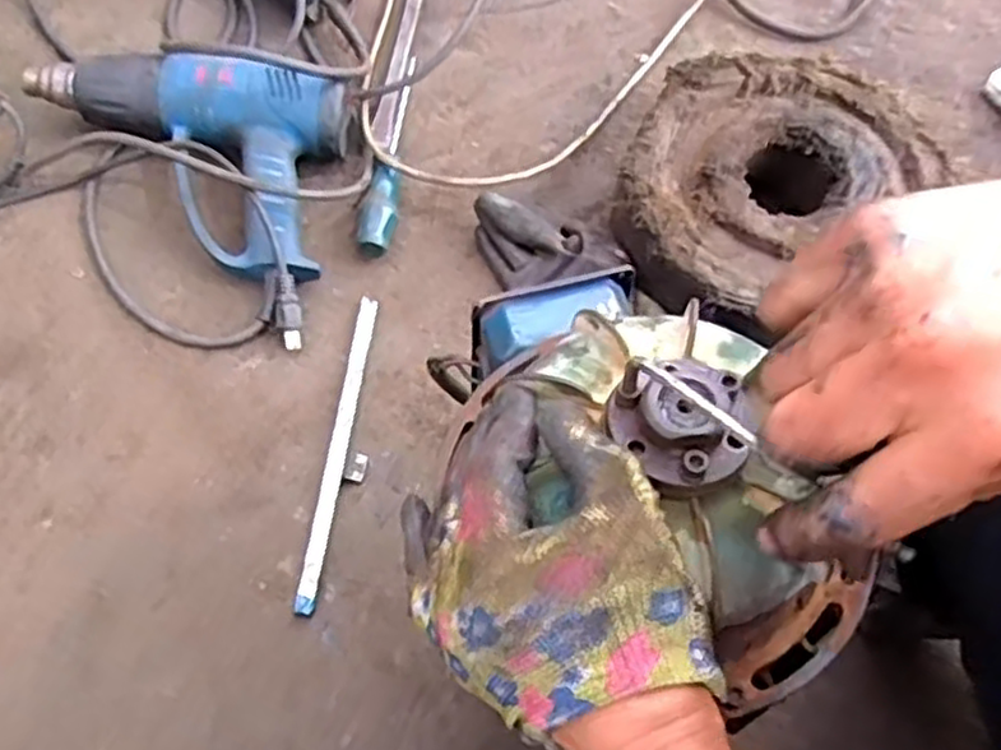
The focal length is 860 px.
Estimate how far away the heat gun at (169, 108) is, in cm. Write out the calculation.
Edges: (21, 80), (346, 150)
Real span ≈ 26.9 cm
Span in the image = √((346 − 21)² + (150 − 80)²) = 332 px
Depth = focal length × real span ÷ span in the image = 860 × 26.9 ÷ 332 = 69.7 cm
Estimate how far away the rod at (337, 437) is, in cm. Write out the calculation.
Edges: (372, 298), (303, 618)
Real span ≈ 24.6 cm
Span in the image = √((372 − 303)² + (618 − 298)²) = 327 px
Depth = focal length × real span ÷ span in the image = 860 × 24.6 ÷ 327 = 64.7 cm
